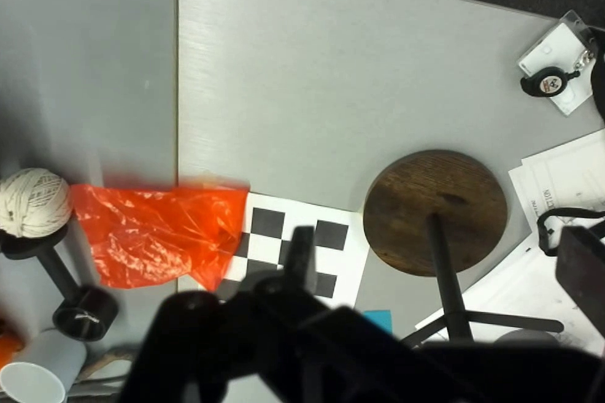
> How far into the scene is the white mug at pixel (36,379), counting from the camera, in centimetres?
About 61.8 centimetres.
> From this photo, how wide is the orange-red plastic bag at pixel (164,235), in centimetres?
About 18.3 centimetres.
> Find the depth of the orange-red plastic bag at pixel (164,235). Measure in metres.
About 0.557 metres.
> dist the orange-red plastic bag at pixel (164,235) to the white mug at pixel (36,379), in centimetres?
About 29.3 centimetres.
